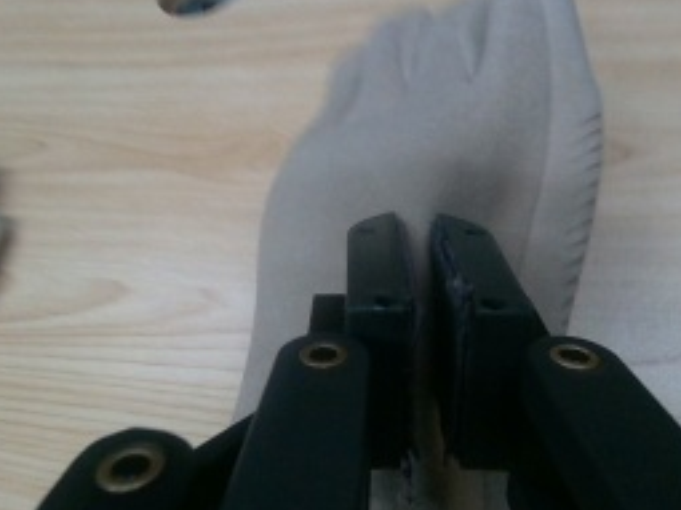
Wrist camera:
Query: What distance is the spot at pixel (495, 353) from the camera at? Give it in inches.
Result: 3.0
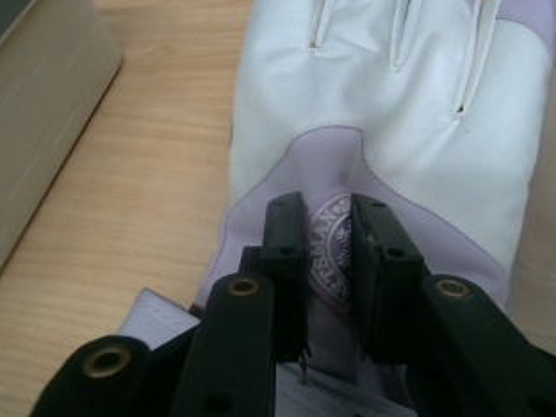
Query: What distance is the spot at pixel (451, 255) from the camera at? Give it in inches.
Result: 3.9
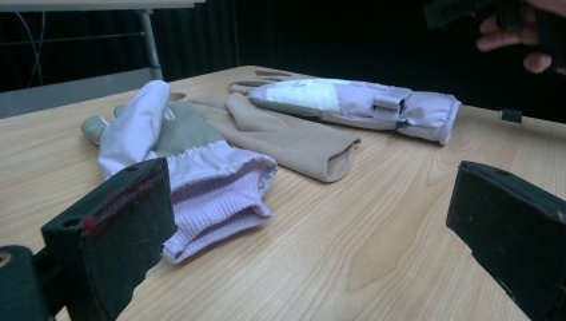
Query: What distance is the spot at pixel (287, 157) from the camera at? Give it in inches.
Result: 10.8
